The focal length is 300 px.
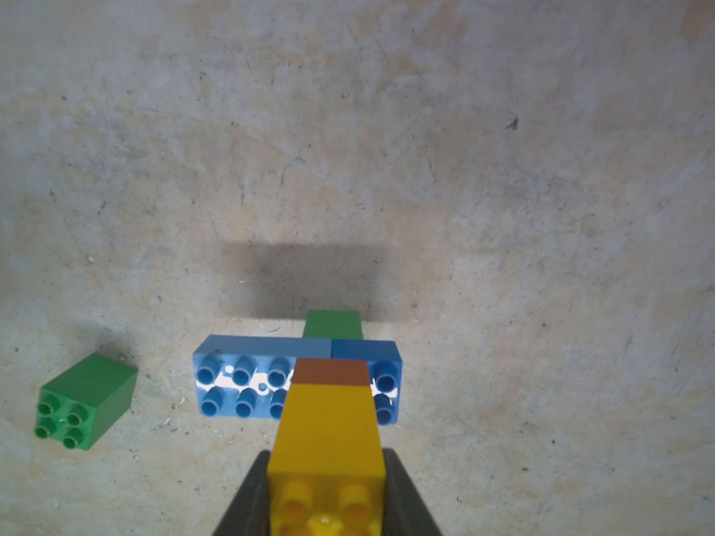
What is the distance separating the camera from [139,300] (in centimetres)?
18.1

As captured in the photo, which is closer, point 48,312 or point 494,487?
point 48,312

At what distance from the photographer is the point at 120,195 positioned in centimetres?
16.7

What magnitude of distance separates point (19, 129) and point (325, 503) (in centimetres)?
23.8

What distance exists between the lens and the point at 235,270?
0.180 meters

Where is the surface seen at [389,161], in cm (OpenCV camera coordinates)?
(1.7, -5.4, 17.0)

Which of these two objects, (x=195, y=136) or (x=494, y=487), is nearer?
(x=195, y=136)

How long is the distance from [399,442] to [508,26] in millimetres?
237

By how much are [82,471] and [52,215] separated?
7.44 inches

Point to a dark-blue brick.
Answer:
(369, 353)

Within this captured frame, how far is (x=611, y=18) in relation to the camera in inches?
6.36

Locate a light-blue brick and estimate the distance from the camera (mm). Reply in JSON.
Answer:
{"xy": [249, 370], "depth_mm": 125}

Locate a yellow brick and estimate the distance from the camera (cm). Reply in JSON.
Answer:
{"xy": [327, 426], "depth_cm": 8.8}

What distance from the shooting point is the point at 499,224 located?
18.2 centimetres

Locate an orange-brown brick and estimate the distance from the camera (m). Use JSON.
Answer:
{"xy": [331, 372], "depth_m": 0.113}

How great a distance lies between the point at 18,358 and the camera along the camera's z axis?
0.613 ft

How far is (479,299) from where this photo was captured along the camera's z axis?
19.2cm

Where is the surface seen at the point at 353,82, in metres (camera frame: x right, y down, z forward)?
(-0.003, -0.089, 0.161)

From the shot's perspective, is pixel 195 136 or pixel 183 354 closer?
pixel 195 136

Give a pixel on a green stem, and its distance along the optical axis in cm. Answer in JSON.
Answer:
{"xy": [331, 323], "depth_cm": 16.8}

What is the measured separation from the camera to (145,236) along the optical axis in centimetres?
17.3

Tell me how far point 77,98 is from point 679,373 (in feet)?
1.285
